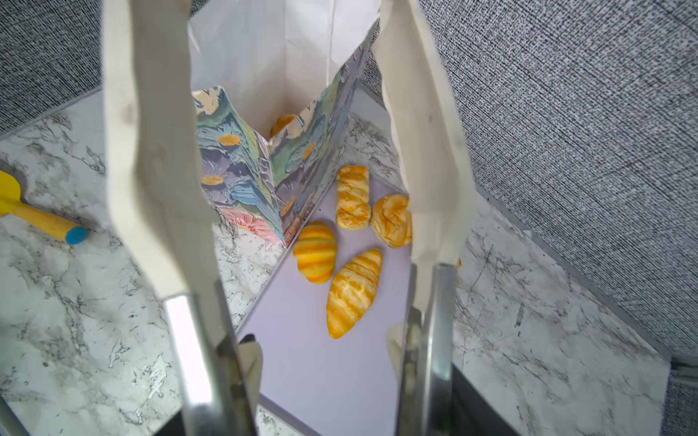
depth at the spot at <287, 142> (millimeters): 180
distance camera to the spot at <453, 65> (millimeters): 443
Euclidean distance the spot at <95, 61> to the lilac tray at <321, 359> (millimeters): 652
